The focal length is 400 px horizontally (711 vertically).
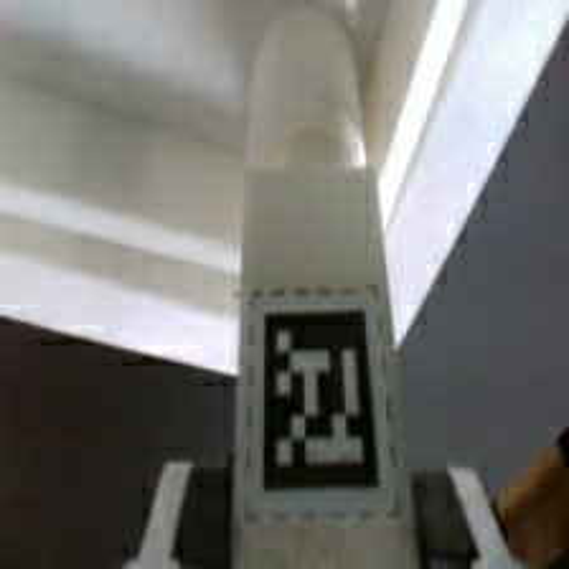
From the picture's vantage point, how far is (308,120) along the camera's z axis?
0.301 feet

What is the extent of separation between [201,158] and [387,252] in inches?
2.48

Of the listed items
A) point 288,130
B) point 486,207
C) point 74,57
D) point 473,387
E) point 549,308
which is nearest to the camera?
point 288,130

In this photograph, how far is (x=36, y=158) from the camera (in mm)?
120

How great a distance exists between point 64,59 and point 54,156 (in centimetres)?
1.7

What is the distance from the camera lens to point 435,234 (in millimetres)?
120

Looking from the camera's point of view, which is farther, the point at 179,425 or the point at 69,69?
the point at 179,425

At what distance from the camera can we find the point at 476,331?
0.190 m

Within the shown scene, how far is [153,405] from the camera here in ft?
0.700

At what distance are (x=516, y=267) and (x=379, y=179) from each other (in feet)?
0.303

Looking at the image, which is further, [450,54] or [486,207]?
[486,207]

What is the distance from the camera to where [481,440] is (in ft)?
0.773

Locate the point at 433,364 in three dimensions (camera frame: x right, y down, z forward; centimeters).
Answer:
(7.3, 2.4, 20.2)

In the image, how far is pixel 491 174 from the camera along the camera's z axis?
0.148 metres

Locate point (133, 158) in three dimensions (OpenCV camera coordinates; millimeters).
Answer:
(-49, -22, 128)

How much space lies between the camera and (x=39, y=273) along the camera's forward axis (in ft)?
0.419

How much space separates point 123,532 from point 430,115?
274 mm

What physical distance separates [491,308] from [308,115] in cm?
12.9

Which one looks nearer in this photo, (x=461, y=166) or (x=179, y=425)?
(x=461, y=166)

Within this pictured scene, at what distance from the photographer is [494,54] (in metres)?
0.094

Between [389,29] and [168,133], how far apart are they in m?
0.072

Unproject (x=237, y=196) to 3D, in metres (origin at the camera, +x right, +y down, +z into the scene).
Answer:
(-0.017, -0.016, 0.134)

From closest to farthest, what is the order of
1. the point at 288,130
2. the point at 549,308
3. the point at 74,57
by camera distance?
the point at 288,130, the point at 74,57, the point at 549,308
